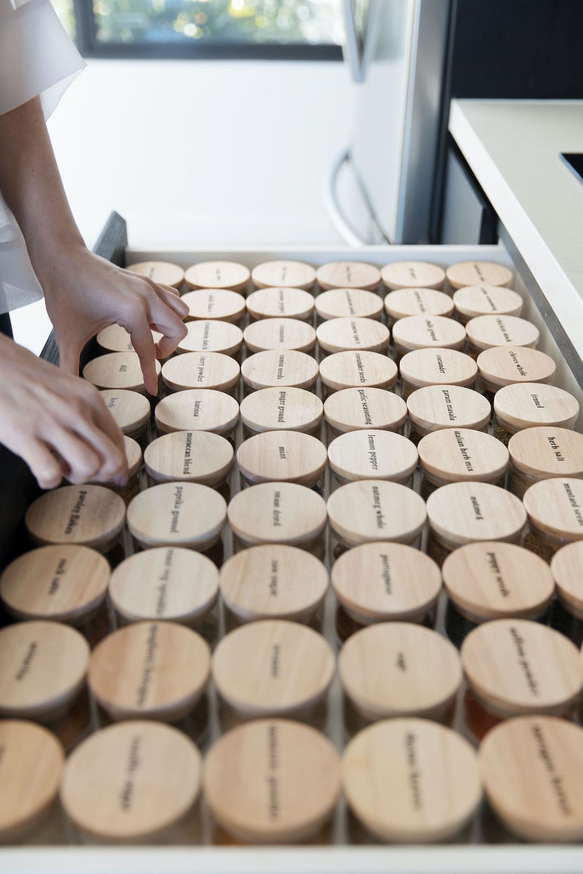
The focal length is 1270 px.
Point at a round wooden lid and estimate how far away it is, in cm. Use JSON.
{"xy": [412, 779], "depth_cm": 54.3}
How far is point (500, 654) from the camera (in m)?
0.602
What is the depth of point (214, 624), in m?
0.653
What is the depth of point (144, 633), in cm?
61.2
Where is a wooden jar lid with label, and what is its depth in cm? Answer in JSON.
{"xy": [130, 781], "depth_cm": 54.3}
